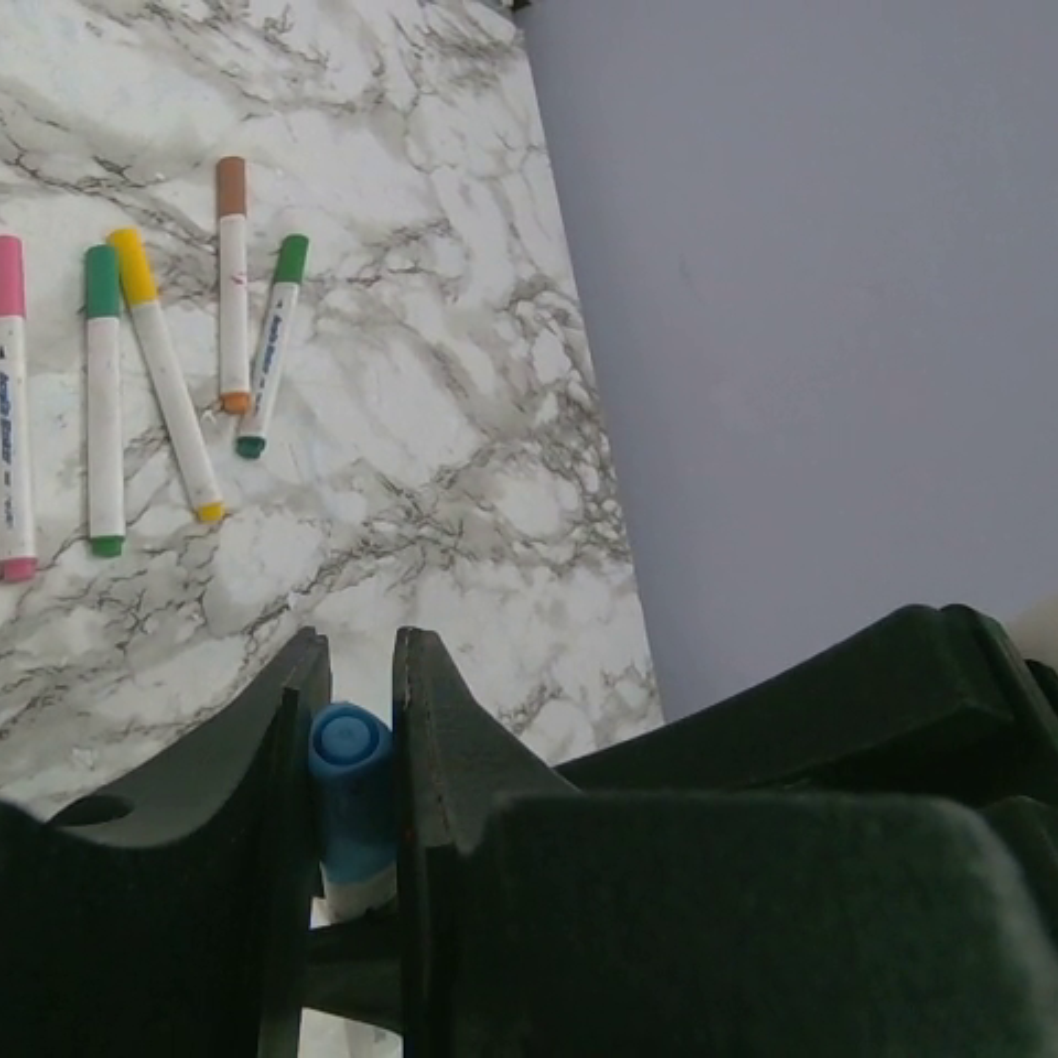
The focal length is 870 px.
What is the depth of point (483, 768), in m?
0.085
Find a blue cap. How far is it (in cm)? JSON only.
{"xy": [349, 743], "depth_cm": 12.0}
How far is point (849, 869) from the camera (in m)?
0.032
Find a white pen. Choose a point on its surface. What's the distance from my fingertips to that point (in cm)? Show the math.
Where the fingertips would meet: pixel (362, 648), depth ≈ 14.9 cm
White pen: pixel (139, 292), depth ≈ 34.8 cm
Ahead = object depth − fingertip depth = 34.8 − 14.9 = 19.9 cm
Right of the fingertips ≈ -10.0 cm
Down from the fingertips ≈ -11.9 cm
Total distance = √(ahead² + right² + down²) = √(19.9² + (-10.0)² + (-11.9)²) = 25.3 cm
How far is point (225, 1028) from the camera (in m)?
0.069
